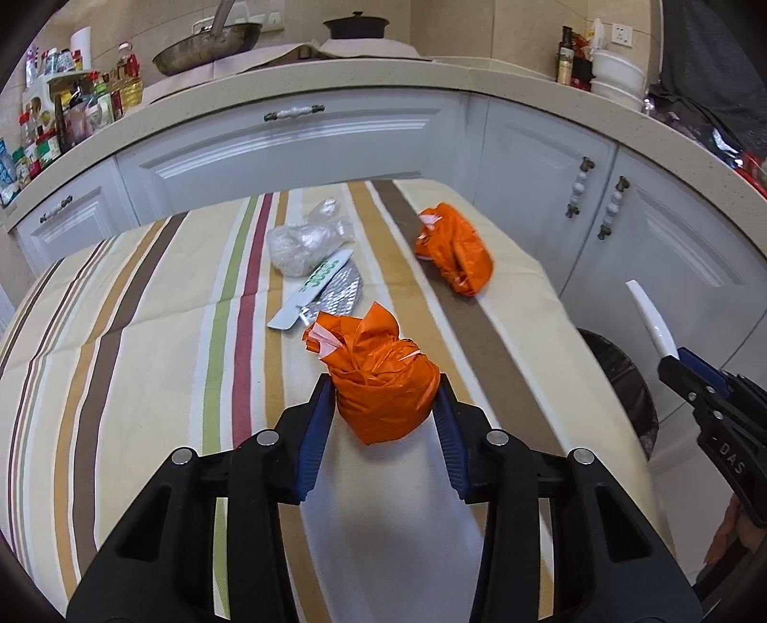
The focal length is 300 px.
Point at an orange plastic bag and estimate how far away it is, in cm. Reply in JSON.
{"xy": [384, 381], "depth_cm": 10.1}
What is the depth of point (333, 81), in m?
0.439
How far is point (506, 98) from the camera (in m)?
0.457
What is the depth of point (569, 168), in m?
0.414
